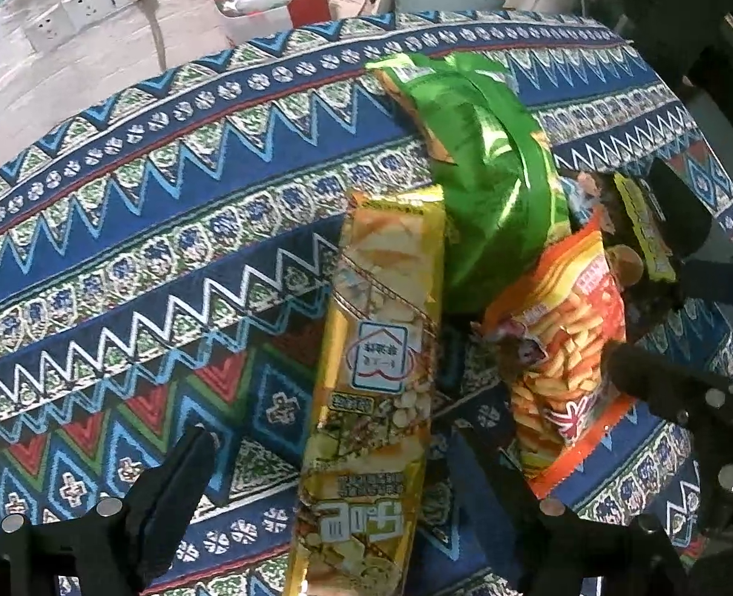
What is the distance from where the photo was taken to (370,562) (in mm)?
99

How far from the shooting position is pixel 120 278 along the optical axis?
14.7 cm

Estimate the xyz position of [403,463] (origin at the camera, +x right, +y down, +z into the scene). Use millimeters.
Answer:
(13, 53, 112)

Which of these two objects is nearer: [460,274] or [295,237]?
[460,274]

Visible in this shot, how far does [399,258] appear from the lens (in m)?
0.14

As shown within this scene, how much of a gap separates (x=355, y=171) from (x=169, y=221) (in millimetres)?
95

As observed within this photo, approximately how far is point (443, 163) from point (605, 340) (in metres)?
0.10

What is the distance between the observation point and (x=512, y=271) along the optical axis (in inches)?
5.49

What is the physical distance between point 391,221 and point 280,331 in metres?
0.07

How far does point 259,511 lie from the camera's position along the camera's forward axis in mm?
128

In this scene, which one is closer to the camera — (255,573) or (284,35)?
(255,573)

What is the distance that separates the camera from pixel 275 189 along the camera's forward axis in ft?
0.57

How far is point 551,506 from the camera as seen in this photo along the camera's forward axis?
0.07m

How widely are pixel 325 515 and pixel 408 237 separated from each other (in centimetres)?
10.4

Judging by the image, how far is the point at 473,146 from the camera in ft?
0.46

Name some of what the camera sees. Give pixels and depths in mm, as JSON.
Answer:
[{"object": "yellow pack", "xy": [368, 409], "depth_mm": 118}]

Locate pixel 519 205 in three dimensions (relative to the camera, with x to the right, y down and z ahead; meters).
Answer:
(0.058, -0.035, 0.129)

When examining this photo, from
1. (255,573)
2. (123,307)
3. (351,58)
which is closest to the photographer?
(255,573)
